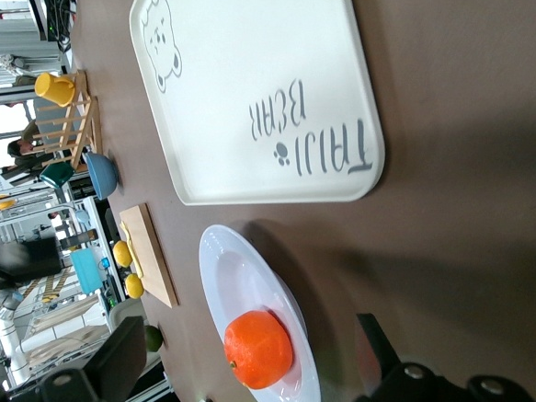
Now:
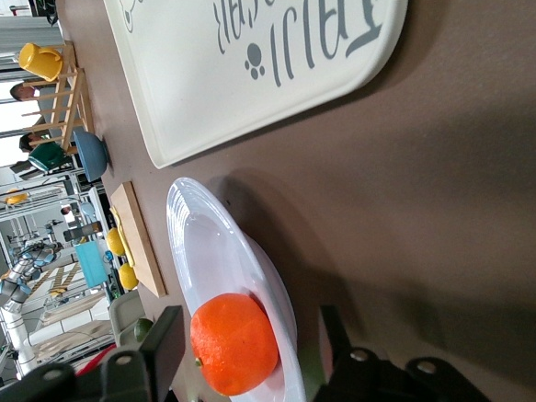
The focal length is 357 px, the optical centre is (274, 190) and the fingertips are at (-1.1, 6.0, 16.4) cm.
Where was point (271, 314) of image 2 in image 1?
[290, 327]
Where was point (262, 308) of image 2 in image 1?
[280, 322]
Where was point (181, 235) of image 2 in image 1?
[212, 265]
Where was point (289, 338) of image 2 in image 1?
[307, 344]
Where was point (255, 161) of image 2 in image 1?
[277, 216]
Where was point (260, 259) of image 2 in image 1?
[283, 288]
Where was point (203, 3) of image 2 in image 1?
[240, 101]
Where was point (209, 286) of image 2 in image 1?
[233, 304]
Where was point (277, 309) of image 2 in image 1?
[295, 324]
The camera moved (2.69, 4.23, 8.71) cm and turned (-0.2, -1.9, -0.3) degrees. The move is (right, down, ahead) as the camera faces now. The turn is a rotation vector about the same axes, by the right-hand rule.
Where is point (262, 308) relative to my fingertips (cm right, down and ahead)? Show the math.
In image 1: (280, 322)
Lens distortion: small
With the camera's turn undone = (280, 322) rotated by (0.2, 1.9, 0.3) degrees = (291, 321)
Disparity in x = 291 - 262 = 29 px
Pixels from centre = 291 - 274 = 17 px
Depth = (focal length · move right - pixels from centre · move ahead) / disparity = (357 · 2.69 - 17 · 8.71) / 29 = (960.33 - 148.07) / 29 = 812.26 / 29 = 28.0 cm
Right of the camera = (x - centre x) · depth / focal length = (262 - 274) · 28.0 / 357 = -0.9 cm
Down from the camera = (y - centre y) · depth / focal length = (308 - 190) · 28.0 / 357 = 9.3 cm
From the fingertips = (right, down, depth) - fingertips = (-0.9, 9.3, 28.0) - (-1.1, 6.0, 16.4) = (0.2, 3.3, 11.6) cm
Between the fingers? no
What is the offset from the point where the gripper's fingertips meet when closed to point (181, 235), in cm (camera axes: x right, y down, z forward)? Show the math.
In image 1: (212, 265)
Lens distortion: small
With the camera's turn undone = (212, 265) rotated by (0.2, 1.9, 0.3) degrees = (224, 263)
Disparity in x = 224 - 181 = 43 px
Pixels from centre = 224 - 274 = -50 px
Depth = (focal length · move right - pixels from centre · move ahead) / disparity = (357 · 2.69 - (-50) · 8.71) / 43 = (960.33 - (-435.5)) / 43 = 1395.83 / 43 = 32.5 cm
Right of the camera = (x - centre x) · depth / focal length = (181 - 274) · 32.5 / 357 = -8.5 cm
Down from the camera = (y - centre y) · depth / focal length = (235 - 190) · 32.5 / 357 = 4.1 cm
From the fingertips = (right, down, depth) - fingertips = (-8.5, 4.1, 32.5) - (-1.1, 6.0, 16.4) = (-7.4, -1.9, 16.1) cm
Between the fingers? no
